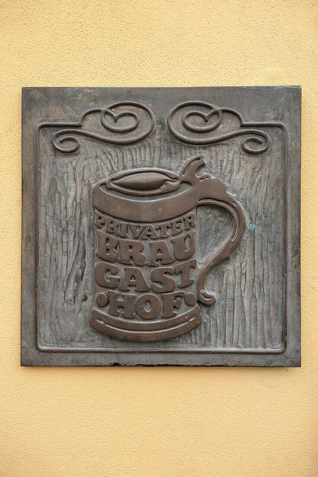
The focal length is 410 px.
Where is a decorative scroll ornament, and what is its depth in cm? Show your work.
Pixel: (108, 127)
Edges: (51, 140), (153, 116)
Apparent size = √((153 - 51)² + (140 - 116)²) = 105 px
Real size ≈ 18.1 cm
Depth = focal length · real size / apparent size = 410 · 18.1 / 105 = 70.7 cm
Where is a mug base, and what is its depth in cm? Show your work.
Pixel: (145, 327)
Edges: (93, 327), (200, 323)
Apparent size = √((200 - 93)² + (327 - 323)²) = 107 px
Real size ≈ 18.4 cm
Depth = focal length · real size / apparent size = 410 · 18.4 / 107 = 70.5 cm
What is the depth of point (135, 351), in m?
0.71
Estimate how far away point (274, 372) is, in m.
0.73
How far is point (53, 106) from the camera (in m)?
0.72
